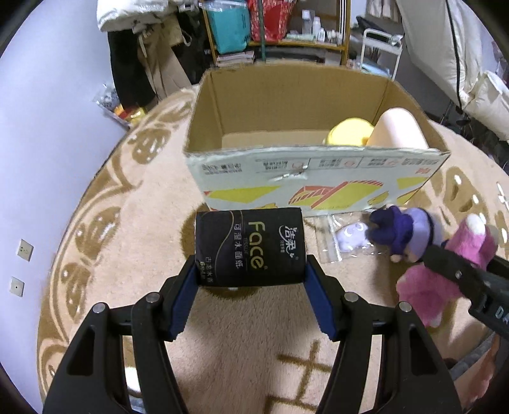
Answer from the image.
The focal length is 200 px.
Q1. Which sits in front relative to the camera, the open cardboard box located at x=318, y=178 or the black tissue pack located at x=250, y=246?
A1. black tissue pack

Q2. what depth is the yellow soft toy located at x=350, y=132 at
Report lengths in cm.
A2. 20.0

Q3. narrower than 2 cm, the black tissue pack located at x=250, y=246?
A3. No

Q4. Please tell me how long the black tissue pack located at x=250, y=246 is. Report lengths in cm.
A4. 6.3

